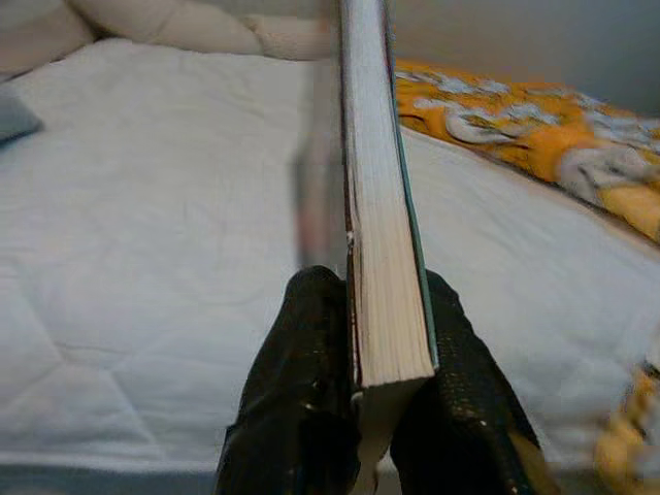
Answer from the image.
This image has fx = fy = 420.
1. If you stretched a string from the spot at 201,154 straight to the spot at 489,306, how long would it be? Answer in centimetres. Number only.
45.7
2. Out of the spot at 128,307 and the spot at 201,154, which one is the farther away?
spot at 201,154
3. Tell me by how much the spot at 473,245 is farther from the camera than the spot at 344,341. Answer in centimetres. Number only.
46.3
